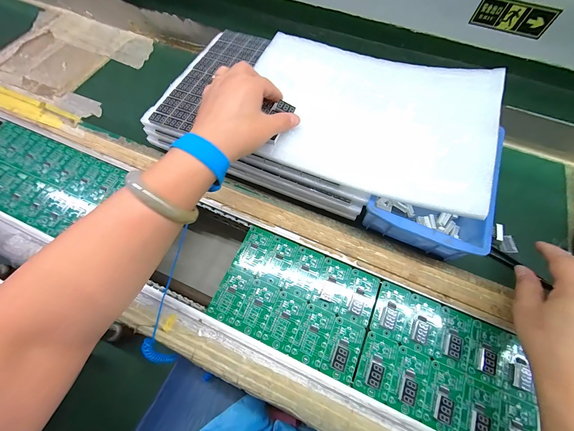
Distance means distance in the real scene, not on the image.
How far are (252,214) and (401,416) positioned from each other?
0.280 metres

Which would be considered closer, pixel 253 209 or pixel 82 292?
pixel 82 292

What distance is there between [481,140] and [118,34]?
69.7 cm

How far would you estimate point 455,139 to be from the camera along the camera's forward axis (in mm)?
291

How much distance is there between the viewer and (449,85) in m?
0.322

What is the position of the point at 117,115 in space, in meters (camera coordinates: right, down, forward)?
(-0.290, -0.170, 0.430)

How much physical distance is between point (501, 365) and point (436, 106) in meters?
0.316

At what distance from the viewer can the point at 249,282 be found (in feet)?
1.050

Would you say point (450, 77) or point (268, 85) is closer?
point (268, 85)

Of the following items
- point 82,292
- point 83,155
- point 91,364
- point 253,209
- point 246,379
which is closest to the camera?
point 82,292

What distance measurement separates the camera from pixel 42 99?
1.462 feet

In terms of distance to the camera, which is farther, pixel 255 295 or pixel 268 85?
pixel 255 295

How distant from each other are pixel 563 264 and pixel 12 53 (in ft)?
3.071

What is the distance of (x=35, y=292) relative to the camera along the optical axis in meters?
0.182

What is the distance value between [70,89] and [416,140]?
596 millimetres

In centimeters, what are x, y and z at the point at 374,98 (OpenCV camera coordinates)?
(12.1, -16.2, 34.6)

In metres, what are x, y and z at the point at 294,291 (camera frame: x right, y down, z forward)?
(0.009, 0.096, 0.316)

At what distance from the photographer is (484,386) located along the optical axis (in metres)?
0.274

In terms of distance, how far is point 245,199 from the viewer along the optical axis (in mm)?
352

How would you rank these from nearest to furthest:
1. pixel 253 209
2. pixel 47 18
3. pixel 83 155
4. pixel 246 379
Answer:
1. pixel 246 379
2. pixel 253 209
3. pixel 83 155
4. pixel 47 18

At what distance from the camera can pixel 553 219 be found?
0.358m

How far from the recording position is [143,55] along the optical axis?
0.502 m

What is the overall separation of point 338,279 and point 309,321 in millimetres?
62
